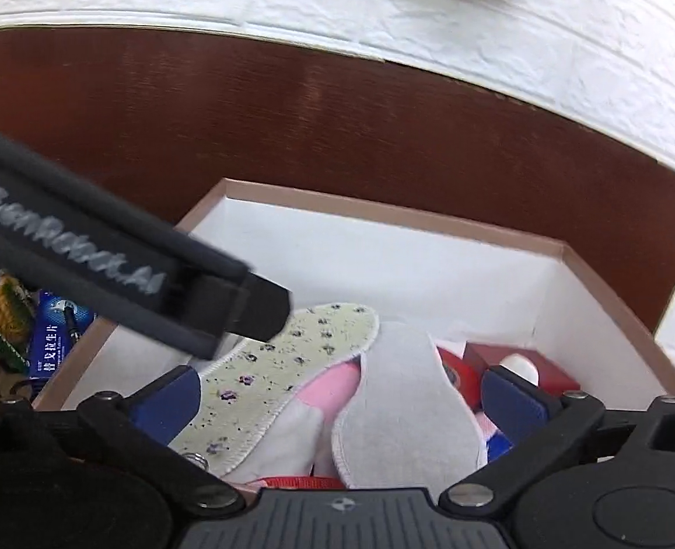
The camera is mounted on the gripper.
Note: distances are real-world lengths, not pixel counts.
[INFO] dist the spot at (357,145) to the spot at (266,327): 24.0 cm.
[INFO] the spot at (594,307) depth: 29.3 cm.
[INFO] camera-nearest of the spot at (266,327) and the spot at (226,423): The spot at (266,327).
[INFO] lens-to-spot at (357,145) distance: 34.2 cm.
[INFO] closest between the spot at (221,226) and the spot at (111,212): The spot at (111,212).
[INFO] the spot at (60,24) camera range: 31.1 cm.
